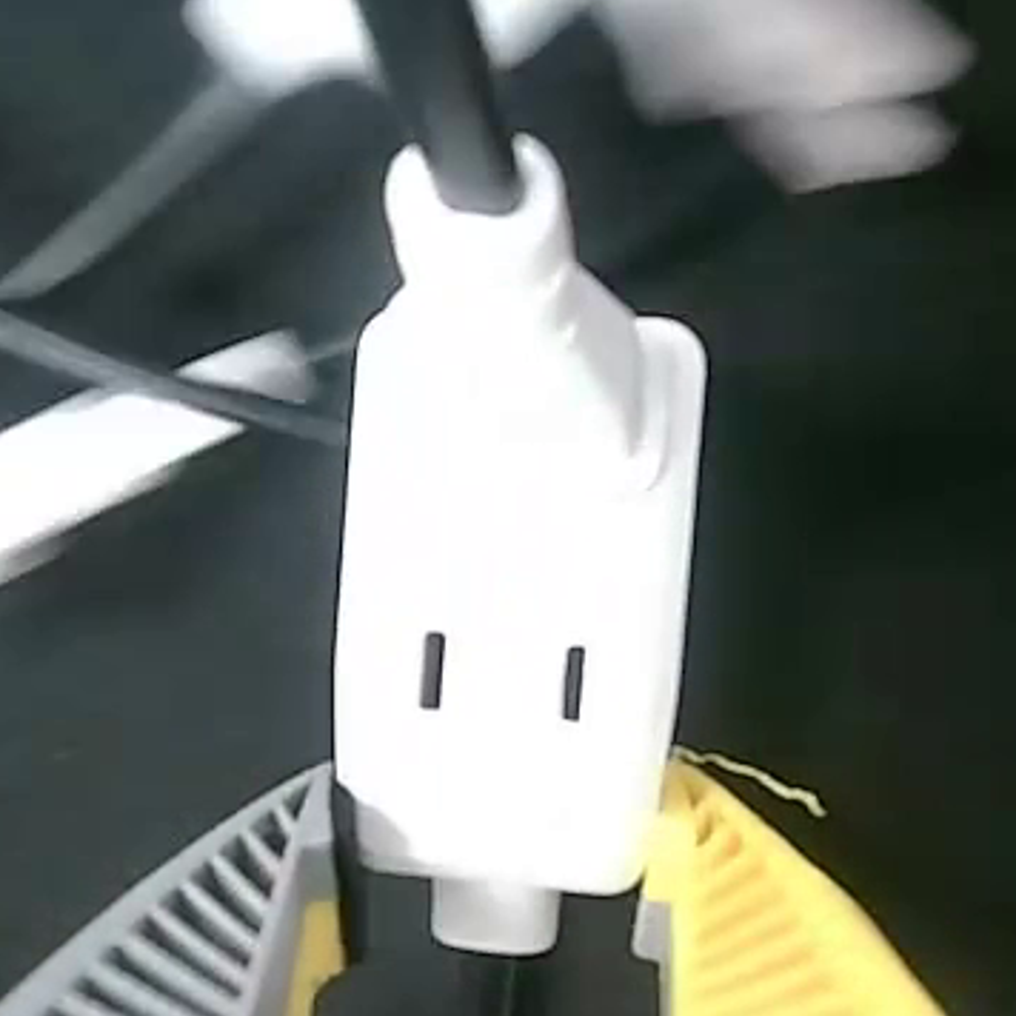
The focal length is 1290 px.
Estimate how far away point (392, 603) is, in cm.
10.9
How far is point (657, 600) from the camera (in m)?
0.105
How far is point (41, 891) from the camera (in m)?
0.149
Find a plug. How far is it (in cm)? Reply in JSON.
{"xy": [1, 515], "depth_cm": 14.7}
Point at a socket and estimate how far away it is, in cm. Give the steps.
Location: (517, 612)
Opposite edges: (343, 534), (685, 559)
Size in the image = √((685 − 343)² + (559 − 534)²) = 343 px
Real size ≈ 2.8 cm
Distance from the camera = focal length × real size / size in the image = 1290 × 2.8 / 343 = 10.5 cm
